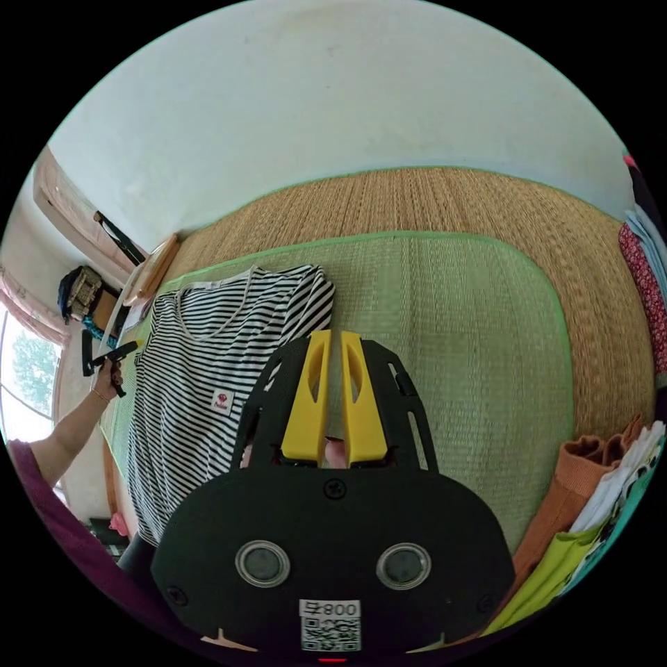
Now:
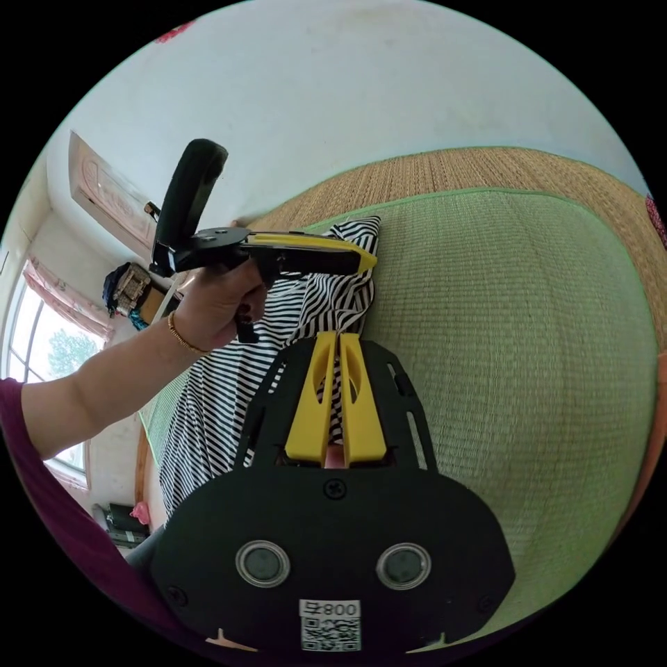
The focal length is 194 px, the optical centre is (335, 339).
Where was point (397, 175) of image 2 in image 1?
[314, 205]
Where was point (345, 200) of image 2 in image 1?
[263, 233]
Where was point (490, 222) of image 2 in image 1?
[376, 284]
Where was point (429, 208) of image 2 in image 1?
[325, 259]
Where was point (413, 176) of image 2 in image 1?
[329, 208]
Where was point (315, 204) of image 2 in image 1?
[239, 231]
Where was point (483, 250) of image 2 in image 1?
[354, 322]
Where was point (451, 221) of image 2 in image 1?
[339, 279]
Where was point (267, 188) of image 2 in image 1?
[203, 204]
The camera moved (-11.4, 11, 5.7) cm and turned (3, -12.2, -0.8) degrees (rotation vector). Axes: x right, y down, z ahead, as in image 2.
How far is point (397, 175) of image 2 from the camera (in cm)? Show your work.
Match in image 1: (314, 205)
Lens distortion: too large to triangulate
Estimated depth ≈ 38.7 cm
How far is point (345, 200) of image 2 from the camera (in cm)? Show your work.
Match in image 1: (263, 233)
Lens distortion: too large to triangulate
Estimated depth ≈ 44.3 cm
